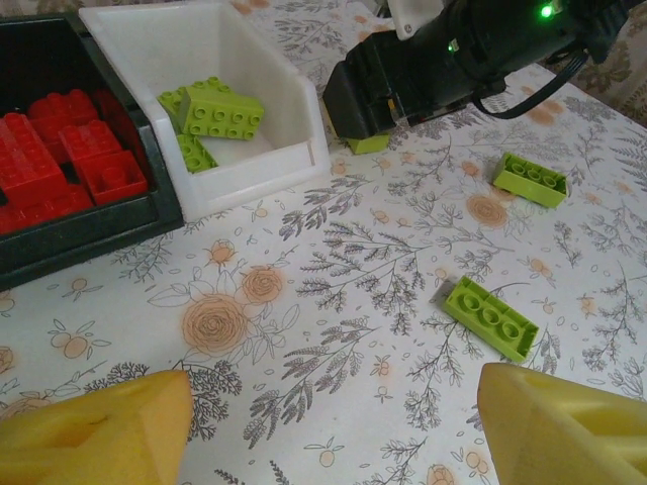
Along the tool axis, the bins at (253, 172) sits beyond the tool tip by 8.0 inches.
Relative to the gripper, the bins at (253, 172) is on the left.
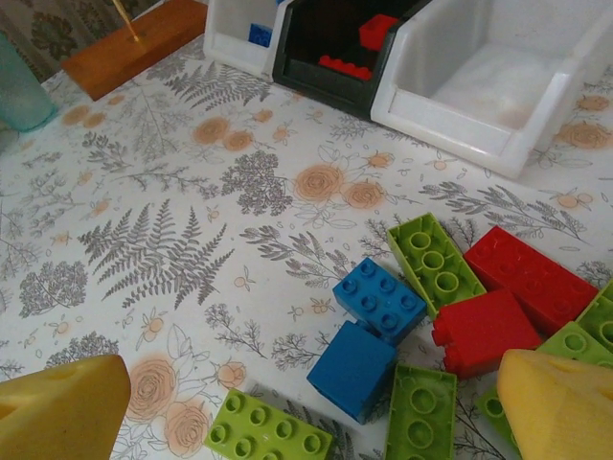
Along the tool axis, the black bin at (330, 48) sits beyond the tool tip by 14.2 inches.
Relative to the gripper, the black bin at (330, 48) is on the right.
